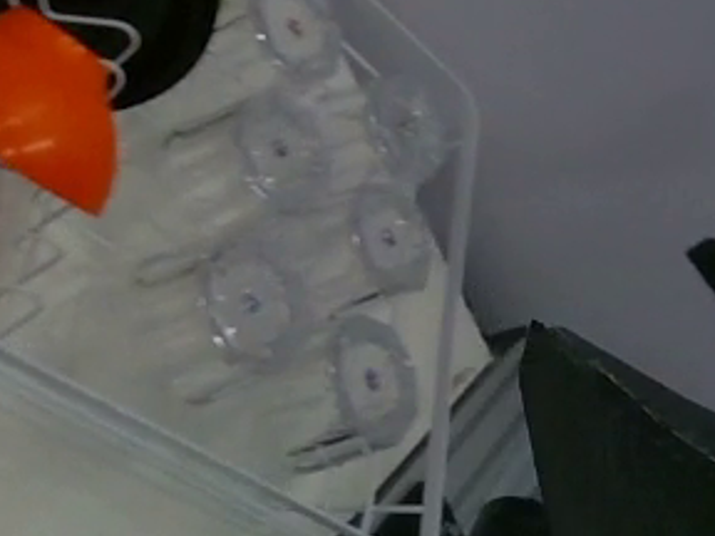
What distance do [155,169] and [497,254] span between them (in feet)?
1.094

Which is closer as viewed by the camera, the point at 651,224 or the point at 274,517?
the point at 274,517

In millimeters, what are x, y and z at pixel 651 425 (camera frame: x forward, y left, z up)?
(106, -31, -17)

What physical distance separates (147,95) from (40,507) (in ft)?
0.696

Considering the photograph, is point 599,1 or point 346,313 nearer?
point 346,313

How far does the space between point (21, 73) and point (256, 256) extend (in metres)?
0.137

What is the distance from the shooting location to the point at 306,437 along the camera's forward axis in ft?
1.809

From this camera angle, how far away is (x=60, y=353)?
485mm

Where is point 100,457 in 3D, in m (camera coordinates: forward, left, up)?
(0.488, 0.131, -0.097)

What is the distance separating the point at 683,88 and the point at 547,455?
1.934 feet

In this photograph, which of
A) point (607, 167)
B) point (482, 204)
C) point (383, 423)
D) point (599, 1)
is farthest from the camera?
point (482, 204)

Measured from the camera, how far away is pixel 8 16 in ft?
1.261

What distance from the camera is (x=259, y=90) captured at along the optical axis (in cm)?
52.9

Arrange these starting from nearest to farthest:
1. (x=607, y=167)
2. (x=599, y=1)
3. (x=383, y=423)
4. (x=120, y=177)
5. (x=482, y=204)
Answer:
(x=383, y=423) < (x=120, y=177) < (x=599, y=1) < (x=607, y=167) < (x=482, y=204)

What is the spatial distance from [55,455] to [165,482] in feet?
0.225

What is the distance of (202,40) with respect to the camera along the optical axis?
1.544 feet

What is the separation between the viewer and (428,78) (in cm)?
75.8

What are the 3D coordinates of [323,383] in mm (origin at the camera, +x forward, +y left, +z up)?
(489, 18, -58)

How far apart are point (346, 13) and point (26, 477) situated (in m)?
0.467

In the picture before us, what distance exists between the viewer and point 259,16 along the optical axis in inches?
19.77

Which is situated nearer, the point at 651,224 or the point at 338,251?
the point at 338,251

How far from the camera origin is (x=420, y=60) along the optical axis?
0.758 metres

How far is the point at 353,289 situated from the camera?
515 millimetres
